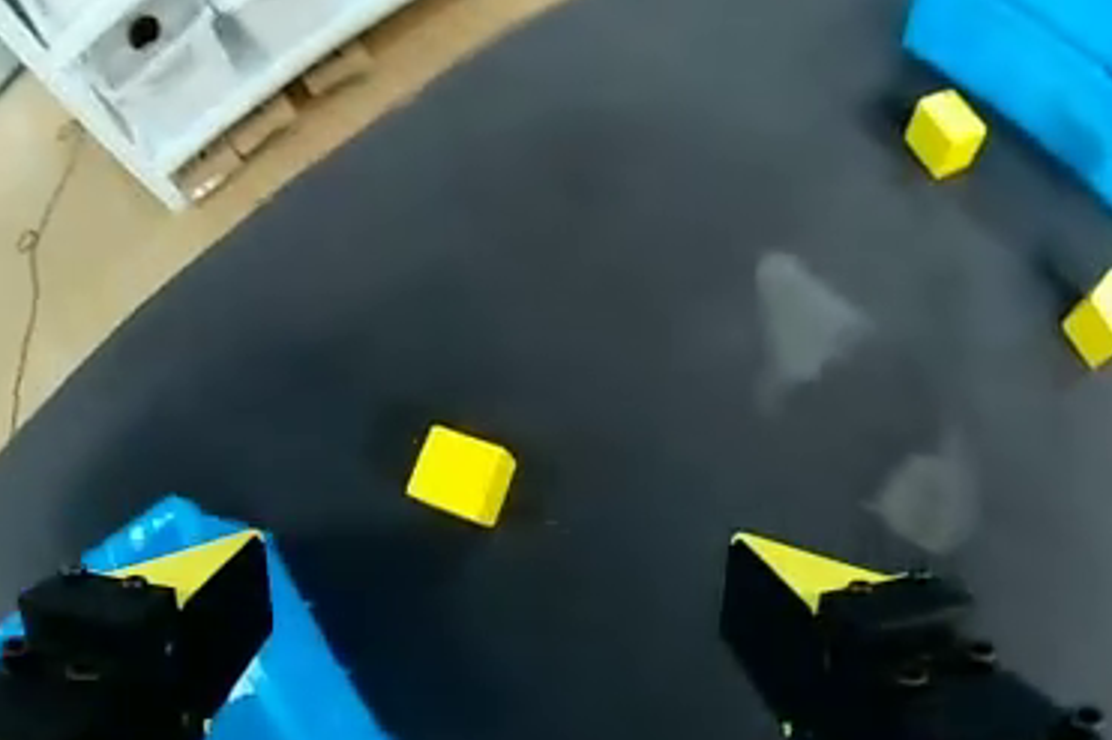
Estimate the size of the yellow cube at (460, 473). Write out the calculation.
Physical size ≈ 3.4 cm
Endpoints: (421, 458), (504, 491)
Apparent size = sqrt((504 - 421)^2 + (491 - 458)^2) = 89 px
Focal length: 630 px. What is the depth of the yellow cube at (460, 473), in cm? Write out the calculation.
Distance = focal length * physical size / apparent size = 630 * 3.4 / 89 = 24.1 cm
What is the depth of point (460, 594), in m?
0.241
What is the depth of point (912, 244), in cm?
26.0
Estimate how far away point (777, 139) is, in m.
0.303
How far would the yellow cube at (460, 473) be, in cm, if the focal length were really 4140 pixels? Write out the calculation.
Distance = focal length * physical size / apparent size = 4140 * 3.4 / 89 = 158.2 cm
